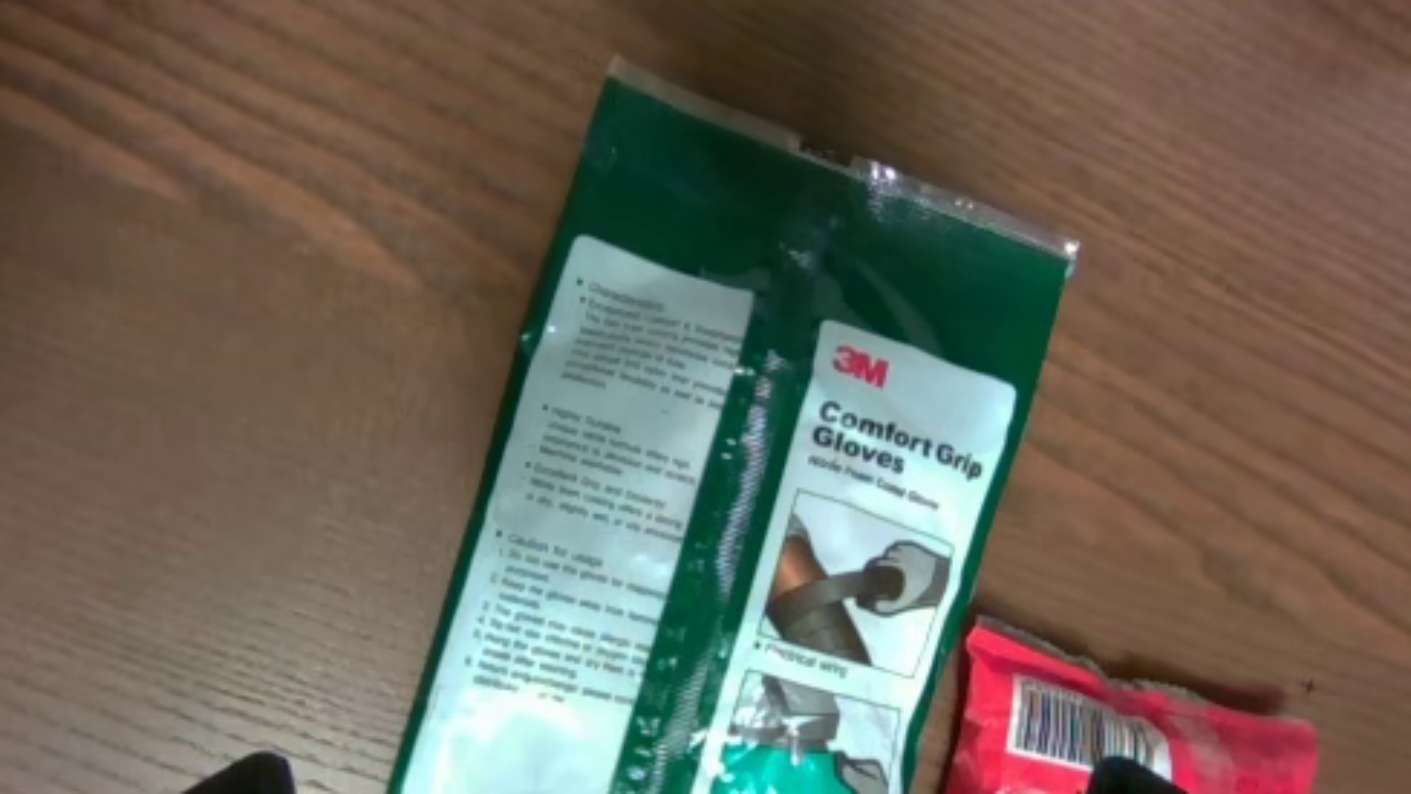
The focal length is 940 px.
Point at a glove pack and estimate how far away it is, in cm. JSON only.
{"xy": [705, 593], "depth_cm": 23.9}
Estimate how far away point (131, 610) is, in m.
0.23
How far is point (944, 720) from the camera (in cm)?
26.1
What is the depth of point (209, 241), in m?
0.24
